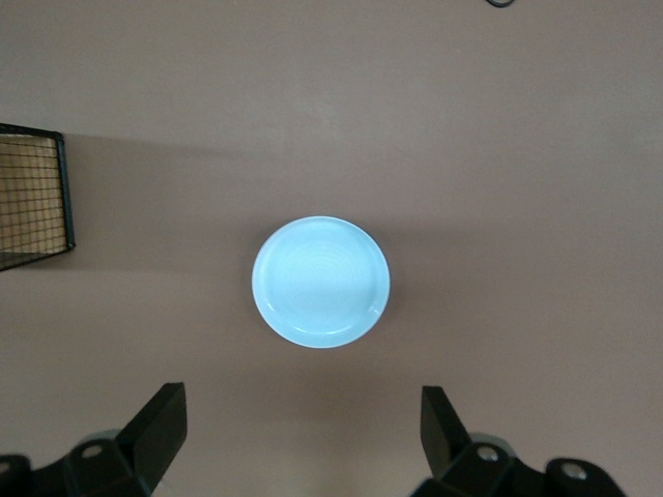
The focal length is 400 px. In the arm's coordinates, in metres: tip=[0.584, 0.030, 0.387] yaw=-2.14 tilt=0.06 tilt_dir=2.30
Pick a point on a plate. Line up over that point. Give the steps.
Plate: pixel (321, 271)
Where the gripper would land: (327, 245)
Offset right in the image ≈ -0.009 m
Offset up in the image ≈ -0.038 m
Image right, in the arm's axes = (cos(yaw), sin(yaw)) = (cos(-2.14), sin(-2.14)) = (-0.539, -0.842)
Image up, in the arm's axes = (-sin(yaw), cos(yaw)) = (0.842, -0.539)
Move = offset right × image right + offset up × image up = -0.009 × (-0.539, -0.842) + (-0.038) × (0.842, -0.539) = (-0.027, 0.028) m
Target = tip + move = (0.584, 0.030) + (-0.027, 0.028) = (0.557, 0.058) m
Distance to move = √((-0.027)² + 0.028²) = 0.039 m
Already lined up (within 0.02 m)? 0.039 ≥ 0.02, so no
